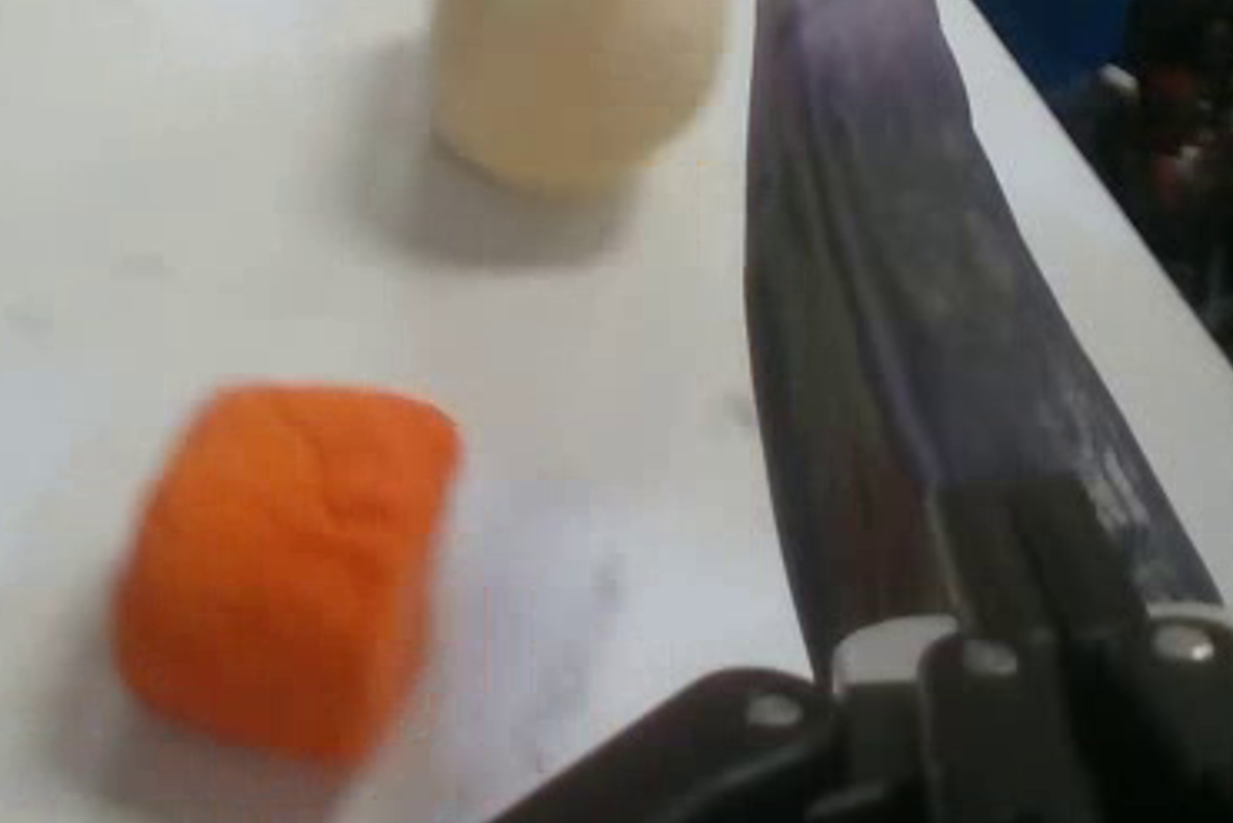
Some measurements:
If you stretched a string from the cream pear-like fruit at pixel (578, 1) straight to the orange fruit at pixel (284, 568), how long would it be? Reply in plain English. The distance of the cream pear-like fruit at pixel (578, 1) from the orange fruit at pixel (284, 568) is about 134mm.
Before I pick it up, is the orange fruit at pixel (284, 568) wider than 38mm? Answer yes or no. Yes
Depth estimate for the cream pear-like fruit at pixel (578, 1), please. Reply in plain English. The photo places the cream pear-like fruit at pixel (578, 1) at a depth of 397mm.
the depth at the orange fruit at pixel (284, 568)? Reply in plain English. Measured from the camera, the orange fruit at pixel (284, 568) is 321mm away.
